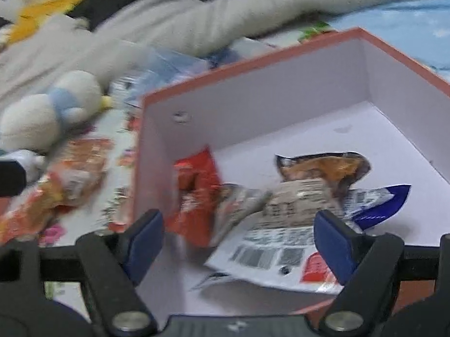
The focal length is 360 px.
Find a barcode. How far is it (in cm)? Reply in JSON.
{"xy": [250, 256], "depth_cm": 26.5}
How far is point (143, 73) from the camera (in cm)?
69.0
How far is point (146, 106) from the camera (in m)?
0.447
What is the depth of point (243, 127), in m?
0.495
